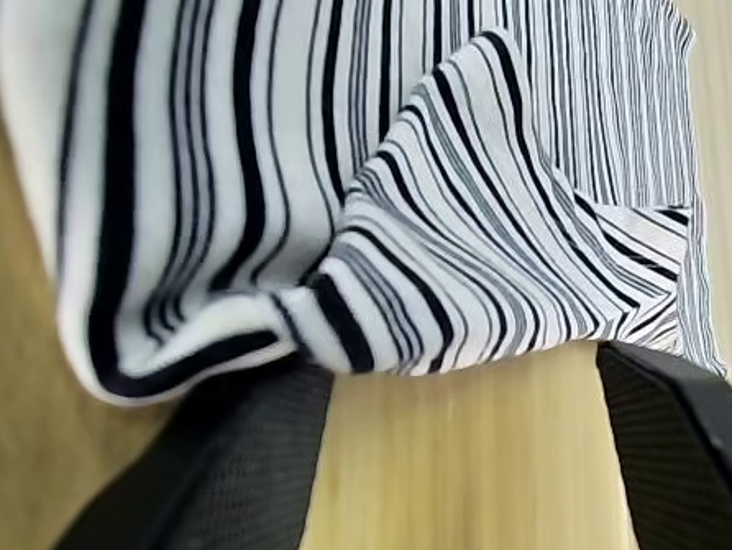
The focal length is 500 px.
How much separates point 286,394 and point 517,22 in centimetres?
14.9

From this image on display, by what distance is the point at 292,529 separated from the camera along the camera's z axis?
3.17 inches

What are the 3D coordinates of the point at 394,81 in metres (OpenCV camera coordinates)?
(0.007, -0.047, 0.126)

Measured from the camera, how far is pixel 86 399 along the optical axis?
85mm

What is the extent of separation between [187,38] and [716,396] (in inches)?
4.23

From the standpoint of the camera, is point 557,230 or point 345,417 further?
point 557,230

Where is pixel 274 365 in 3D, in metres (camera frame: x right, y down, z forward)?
(-0.014, 0.014, 0.078)

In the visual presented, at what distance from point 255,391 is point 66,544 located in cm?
2.7

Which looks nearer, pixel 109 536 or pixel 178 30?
pixel 109 536

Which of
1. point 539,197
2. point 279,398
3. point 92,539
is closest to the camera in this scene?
point 92,539

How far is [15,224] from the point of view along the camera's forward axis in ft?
0.29

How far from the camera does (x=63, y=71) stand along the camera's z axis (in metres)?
0.09

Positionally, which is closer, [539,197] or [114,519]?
[114,519]

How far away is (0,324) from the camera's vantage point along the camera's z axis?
8.4 cm

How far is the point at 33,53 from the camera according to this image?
0.09 metres

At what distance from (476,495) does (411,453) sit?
1.28 inches

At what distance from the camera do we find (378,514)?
0.11 meters

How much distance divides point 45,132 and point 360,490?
0.09 m

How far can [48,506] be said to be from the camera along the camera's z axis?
0.267 ft

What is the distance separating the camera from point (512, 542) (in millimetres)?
148

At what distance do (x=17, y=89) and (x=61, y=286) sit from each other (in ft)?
0.11

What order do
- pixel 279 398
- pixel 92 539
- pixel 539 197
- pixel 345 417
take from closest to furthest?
1. pixel 92 539
2. pixel 279 398
3. pixel 345 417
4. pixel 539 197

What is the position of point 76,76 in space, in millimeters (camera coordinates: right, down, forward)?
(-49, -33, 94)
